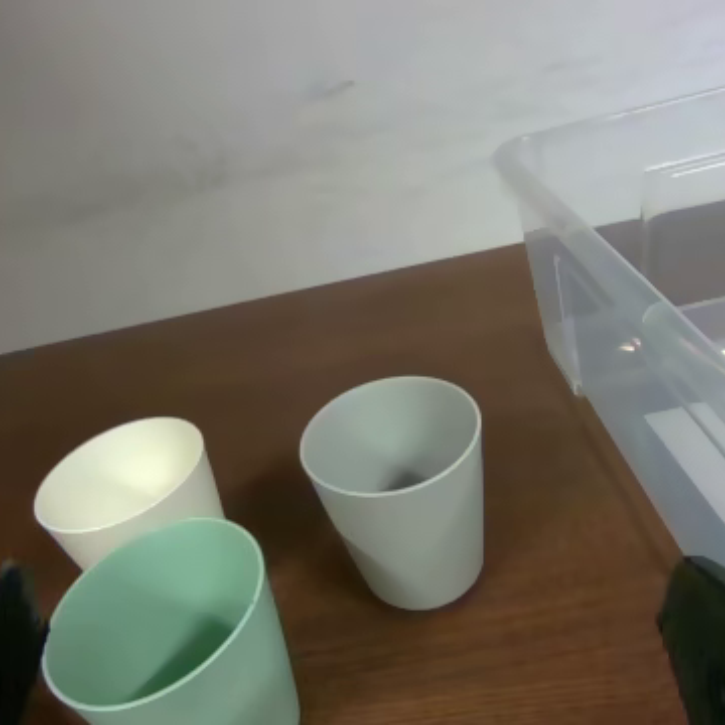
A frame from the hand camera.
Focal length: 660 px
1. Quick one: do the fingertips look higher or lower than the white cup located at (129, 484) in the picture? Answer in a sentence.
The fingertips are lower in the picture.
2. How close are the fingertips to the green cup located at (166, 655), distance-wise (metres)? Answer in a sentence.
The green cup located at (166, 655) sits 0.209 m from the gripper's fingertips.
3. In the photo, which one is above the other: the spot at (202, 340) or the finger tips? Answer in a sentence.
In the photo, the spot at (202, 340) is above the finger tips.
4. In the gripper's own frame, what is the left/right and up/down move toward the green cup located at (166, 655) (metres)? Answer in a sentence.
To center the green cup located at (166, 655) on the tool axis, the gripper moves 0.079 m to the left and 0.154 m down.
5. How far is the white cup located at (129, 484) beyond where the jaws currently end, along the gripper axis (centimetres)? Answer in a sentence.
Only counting the approach direction, the white cup located at (129, 484) is forward of the fingertip plane by 20.1 cm.
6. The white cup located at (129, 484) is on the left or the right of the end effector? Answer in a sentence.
The lateral correction needed for the white cup located at (129, 484) is to the left.
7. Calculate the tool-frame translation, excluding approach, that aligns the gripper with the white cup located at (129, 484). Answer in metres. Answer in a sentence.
The alignment correction needed for the white cup located at (129, 484) in the gripper frame is 0.116 m to the left and 0.129 m down.
